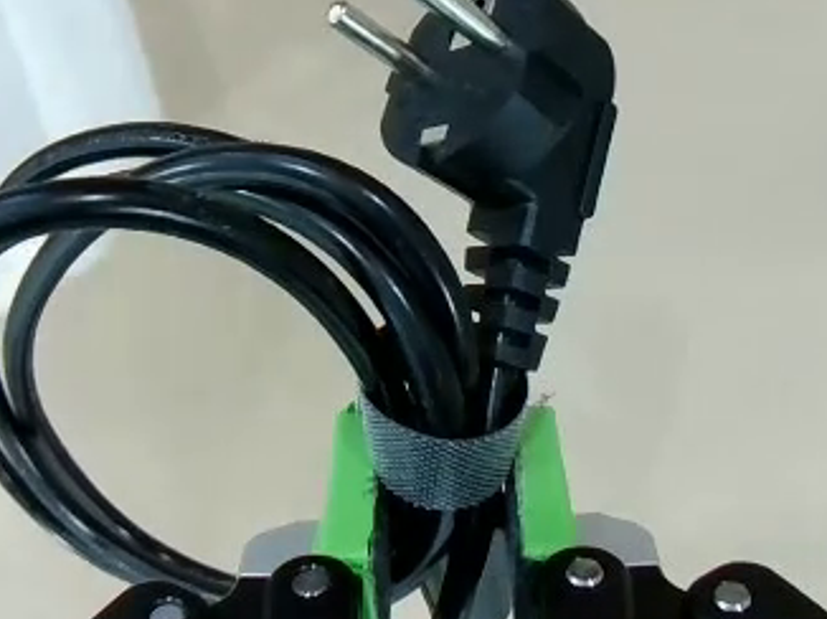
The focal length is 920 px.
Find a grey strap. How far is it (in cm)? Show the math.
Pixel: (445, 475)
Endpoints: (372, 451), (514, 461)
Size in the image = sqrt((514 - 372)^2 + (461 - 451)^2) = 142 px
Physical size ≈ 2.1 cm
Depth = focal length * physical size / size in the image = 920 * 2.1 / 142 = 13.6 cm
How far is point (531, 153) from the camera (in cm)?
11.9
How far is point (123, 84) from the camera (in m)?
0.312
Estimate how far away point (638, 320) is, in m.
0.365
